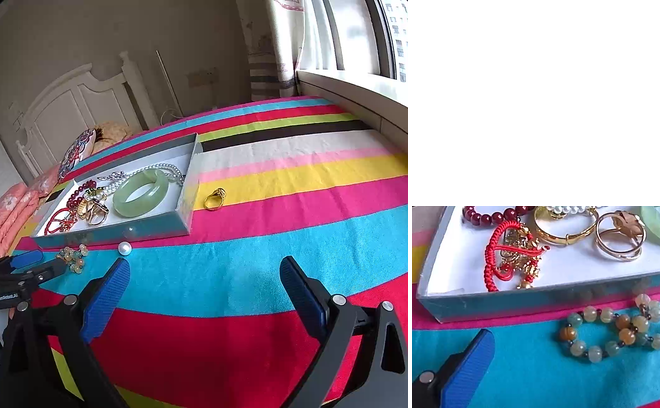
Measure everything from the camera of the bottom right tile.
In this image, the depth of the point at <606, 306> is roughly 14.1 centimetres.
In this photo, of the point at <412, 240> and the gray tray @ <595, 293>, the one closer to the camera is the gray tray @ <595, 293>.
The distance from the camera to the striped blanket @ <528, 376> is 12.6 centimetres.
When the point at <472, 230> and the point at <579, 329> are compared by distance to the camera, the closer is the point at <579, 329>.
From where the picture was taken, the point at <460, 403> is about 8.4 centimetres away.
